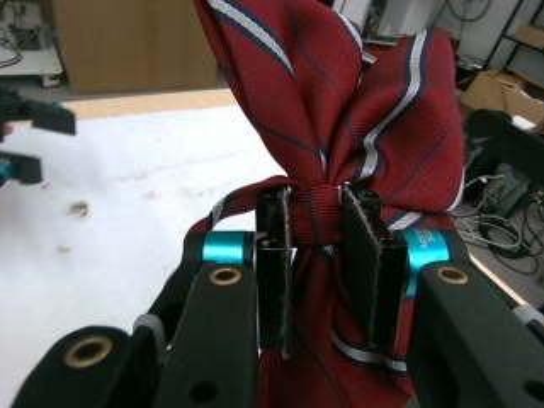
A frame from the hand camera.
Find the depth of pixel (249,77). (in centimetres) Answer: 10.0
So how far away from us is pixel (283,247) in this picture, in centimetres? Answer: 8.0
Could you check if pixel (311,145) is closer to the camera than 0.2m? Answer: yep
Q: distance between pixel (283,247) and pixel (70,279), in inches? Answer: 11.9
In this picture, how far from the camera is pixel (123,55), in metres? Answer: 1.729
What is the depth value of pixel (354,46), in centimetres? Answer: 11.3
